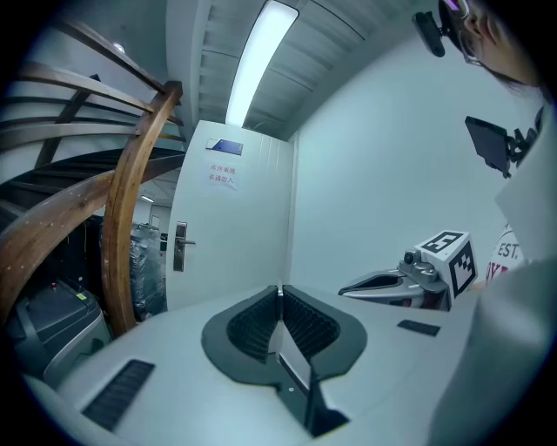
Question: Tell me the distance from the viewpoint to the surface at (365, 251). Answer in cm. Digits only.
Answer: 52.7

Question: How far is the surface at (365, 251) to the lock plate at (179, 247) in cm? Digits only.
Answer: 111.1

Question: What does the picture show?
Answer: A wide-angle view past dark gripper jaws shows a small room with a closed-in white wall, a door, a wooden frame on the left, and a person at the right edge near another gripper device.

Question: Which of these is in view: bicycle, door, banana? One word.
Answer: Door

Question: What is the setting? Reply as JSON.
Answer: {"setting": "indoor room"}

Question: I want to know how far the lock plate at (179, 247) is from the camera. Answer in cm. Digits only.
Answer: 77.9

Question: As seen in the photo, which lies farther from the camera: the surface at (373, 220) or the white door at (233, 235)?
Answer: white door at (233, 235)

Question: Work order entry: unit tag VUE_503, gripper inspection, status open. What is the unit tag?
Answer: The unit tag is VUE_503.

